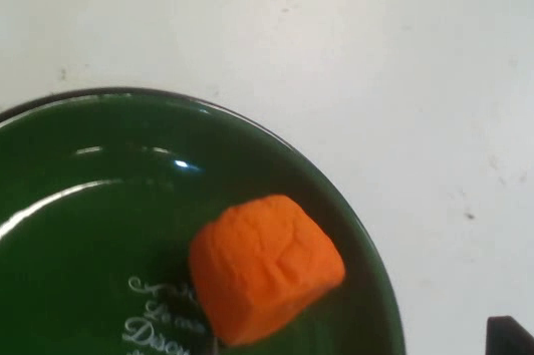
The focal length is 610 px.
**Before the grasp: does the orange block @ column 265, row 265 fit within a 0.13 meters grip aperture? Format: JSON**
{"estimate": true}

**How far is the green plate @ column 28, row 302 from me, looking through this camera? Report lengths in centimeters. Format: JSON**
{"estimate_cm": 25.9}

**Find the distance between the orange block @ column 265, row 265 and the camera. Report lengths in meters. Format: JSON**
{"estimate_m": 0.257}

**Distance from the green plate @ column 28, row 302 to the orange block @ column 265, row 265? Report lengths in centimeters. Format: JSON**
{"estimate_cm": 10.2}

